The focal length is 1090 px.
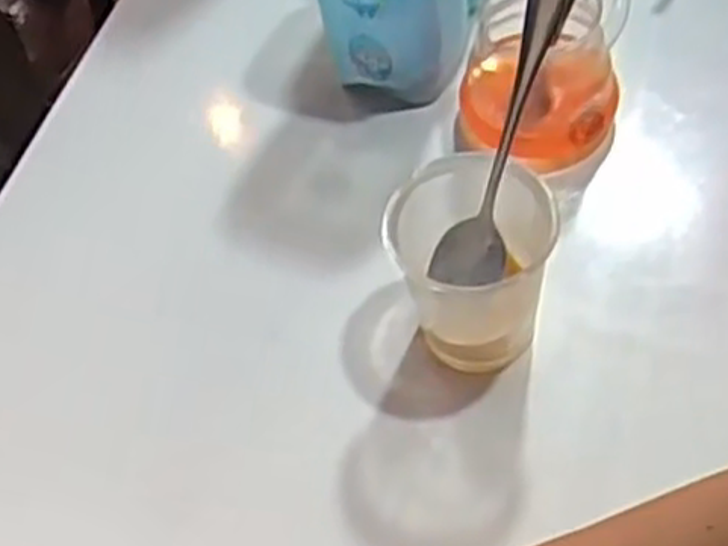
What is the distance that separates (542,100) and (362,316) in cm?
17.8

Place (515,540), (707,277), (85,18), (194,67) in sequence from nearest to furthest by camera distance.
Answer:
(515,540), (707,277), (194,67), (85,18)

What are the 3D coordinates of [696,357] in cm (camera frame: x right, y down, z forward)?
(18.9, 4.8, 60.9)

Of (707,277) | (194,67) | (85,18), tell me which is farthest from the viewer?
(85,18)

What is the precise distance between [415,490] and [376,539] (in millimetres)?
34

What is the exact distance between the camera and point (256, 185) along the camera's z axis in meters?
0.697

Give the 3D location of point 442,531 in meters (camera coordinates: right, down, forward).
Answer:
(0.042, 0.137, 0.572)

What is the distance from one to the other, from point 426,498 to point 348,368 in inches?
3.67

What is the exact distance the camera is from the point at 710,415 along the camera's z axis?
59.6cm

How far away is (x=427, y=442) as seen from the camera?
594 millimetres

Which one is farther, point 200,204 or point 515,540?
point 200,204

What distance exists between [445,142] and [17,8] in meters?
1.211

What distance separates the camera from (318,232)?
0.690m

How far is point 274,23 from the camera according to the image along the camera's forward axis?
795 mm

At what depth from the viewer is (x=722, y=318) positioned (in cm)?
62.0

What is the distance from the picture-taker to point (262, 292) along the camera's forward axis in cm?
66.7

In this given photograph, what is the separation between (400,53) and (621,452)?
0.944 feet

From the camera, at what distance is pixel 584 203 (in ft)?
2.170

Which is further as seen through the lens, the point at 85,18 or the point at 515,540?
the point at 85,18

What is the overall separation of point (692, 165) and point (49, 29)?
1286 millimetres

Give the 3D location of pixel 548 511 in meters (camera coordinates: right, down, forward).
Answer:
(0.099, 0.129, 0.579)

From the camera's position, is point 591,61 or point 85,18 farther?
point 85,18

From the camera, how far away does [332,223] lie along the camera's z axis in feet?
2.282
